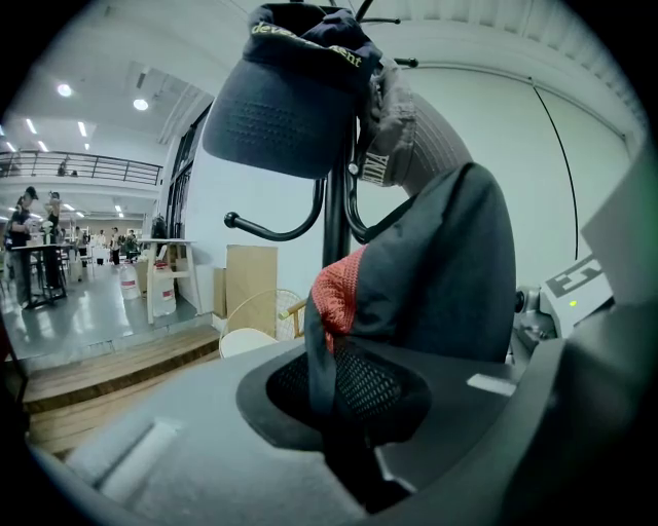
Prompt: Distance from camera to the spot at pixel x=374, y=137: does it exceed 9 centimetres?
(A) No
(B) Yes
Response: (B)

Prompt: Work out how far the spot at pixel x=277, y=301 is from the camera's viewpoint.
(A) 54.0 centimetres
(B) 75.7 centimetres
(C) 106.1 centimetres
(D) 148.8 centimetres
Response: (C)

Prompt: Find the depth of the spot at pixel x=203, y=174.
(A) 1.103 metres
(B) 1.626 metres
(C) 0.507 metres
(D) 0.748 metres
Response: (B)

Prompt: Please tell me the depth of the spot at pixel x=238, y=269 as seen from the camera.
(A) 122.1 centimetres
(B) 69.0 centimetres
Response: (A)

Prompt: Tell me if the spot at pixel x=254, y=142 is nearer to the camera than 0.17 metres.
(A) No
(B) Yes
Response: (B)

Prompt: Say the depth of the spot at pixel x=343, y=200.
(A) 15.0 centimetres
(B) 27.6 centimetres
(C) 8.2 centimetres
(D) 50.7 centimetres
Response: (A)

